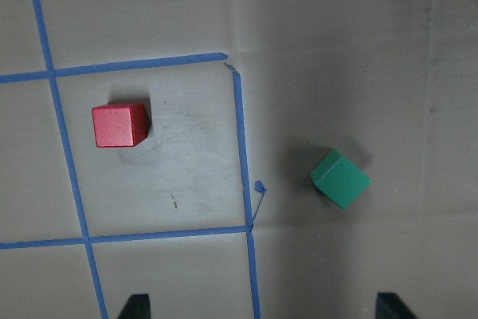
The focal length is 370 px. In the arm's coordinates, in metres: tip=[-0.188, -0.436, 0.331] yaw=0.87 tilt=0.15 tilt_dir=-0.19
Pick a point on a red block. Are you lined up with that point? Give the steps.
Red block: pixel (119, 123)
Going straight down, the gripper lands at: (228, 150)
Gap right in the image ~ -0.125 m
Gap up in the image ~ 0.045 m
Image right, in the arm's axes = (cos(yaw), sin(yaw)) = (cos(0.87), sin(0.87)) = (0.645, 0.764)
Image up, in the arm's axes = (-sin(yaw), cos(yaw)) = (-0.764, 0.645)
Move = gap right * image right + gap up * image up = -0.125 * (0.645, 0.764) + 0.045 * (-0.764, 0.645) = (-0.115, -0.066) m
Goal = tip + move = (-0.188, -0.436) + (-0.115, -0.066) = (-0.303, -0.502) m
Distance to move = sqrt((-0.115)**2 + (-0.066)**2) = 0.133 m
Lined up (within 0.02 m)? 0.133 >= 0.02, so no
